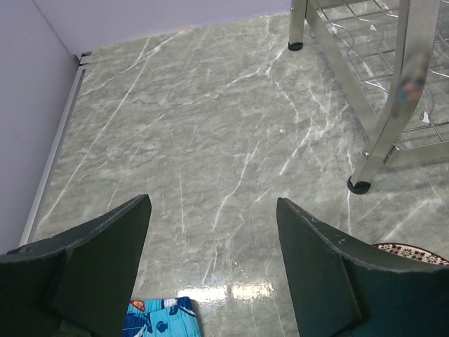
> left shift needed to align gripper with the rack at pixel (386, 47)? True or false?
False.
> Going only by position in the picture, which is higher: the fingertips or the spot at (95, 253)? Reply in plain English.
The fingertips are higher in the picture.
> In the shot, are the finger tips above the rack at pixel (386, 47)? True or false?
False.
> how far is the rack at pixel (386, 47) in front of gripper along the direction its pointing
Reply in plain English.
Moving straight along its axis, the tool tip reaches the level of the rack at pixel (386, 47) after 32.8 cm.
